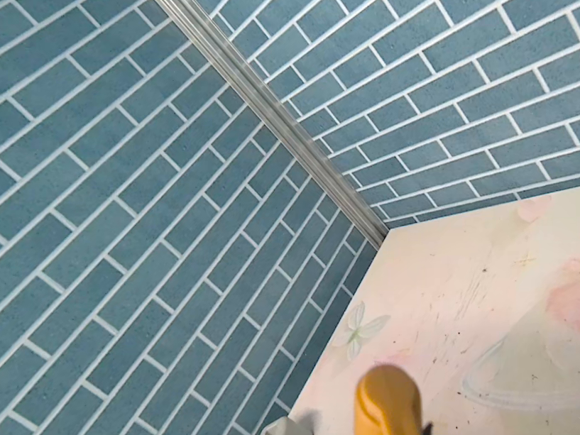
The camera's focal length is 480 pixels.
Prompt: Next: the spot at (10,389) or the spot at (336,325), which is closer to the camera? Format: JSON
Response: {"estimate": "spot at (10,389)"}

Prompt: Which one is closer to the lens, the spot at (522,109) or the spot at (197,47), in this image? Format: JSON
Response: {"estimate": "spot at (522,109)"}

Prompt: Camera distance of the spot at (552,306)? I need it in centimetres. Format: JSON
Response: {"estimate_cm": 48.8}

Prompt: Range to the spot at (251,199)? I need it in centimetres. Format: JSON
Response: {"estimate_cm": 82.7}

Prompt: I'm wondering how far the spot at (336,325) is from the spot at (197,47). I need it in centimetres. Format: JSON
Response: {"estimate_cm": 50.4}

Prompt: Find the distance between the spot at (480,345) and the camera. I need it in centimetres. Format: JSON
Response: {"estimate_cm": 53.2}

